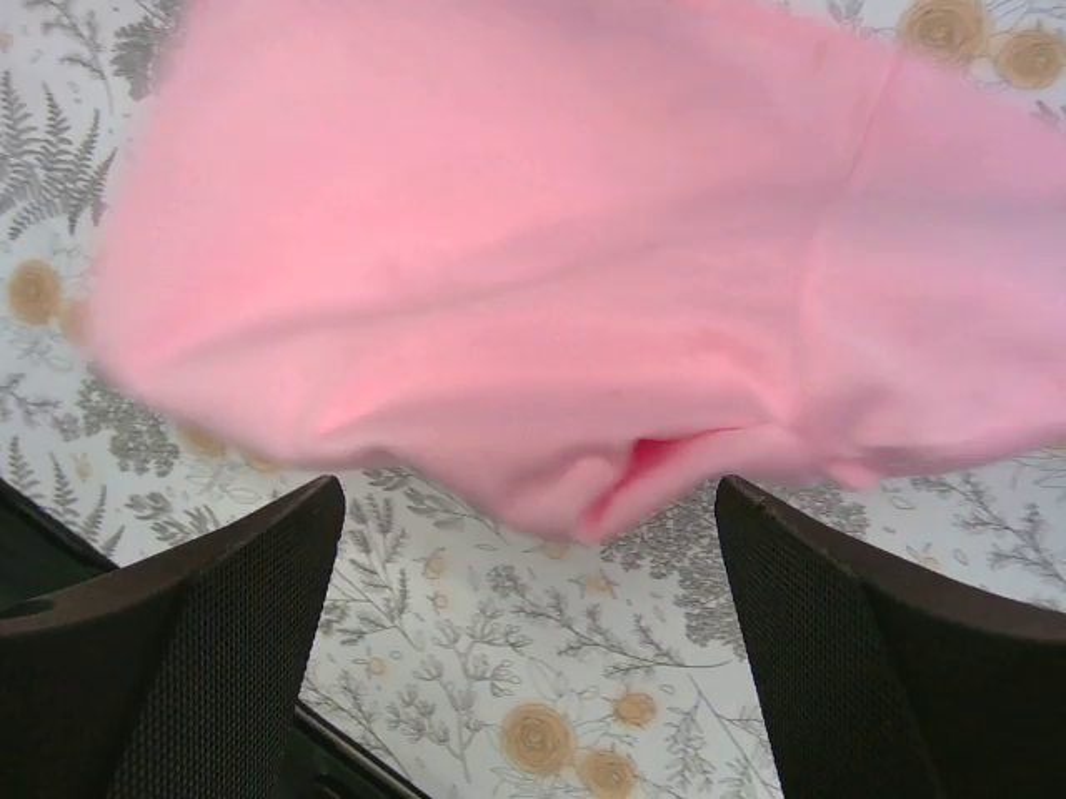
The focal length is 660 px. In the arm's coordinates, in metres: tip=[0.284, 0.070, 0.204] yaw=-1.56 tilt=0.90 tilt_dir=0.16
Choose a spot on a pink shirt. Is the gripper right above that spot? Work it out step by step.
Pink shirt: pixel (578, 258)
Where the gripper would land: (596, 452)
Error right in the image ≈ -0.008 m
Error up in the image ≈ 0.091 m
Image right, in the arm's axes = (cos(yaw), sin(yaw)) = (cos(-1.56), sin(-1.56)) = (0.011, -1.000)
Image up, in the arm's axes = (-sin(yaw), cos(yaw)) = (1.000, 0.011)
Move = error right * image right + error up * image up = -0.008 * (0.011, -1.000) + 0.091 * (1.000, 0.011) = (0.091, 0.009) m
Goal = tip + move = (0.284, 0.070) + (0.091, 0.009) = (0.375, 0.079) m
Distance to move = sqrt(0.091^2 + 0.009^2) = 0.091 m
Lined up (within 0.02 m)? 0.091 >= 0.02, so no
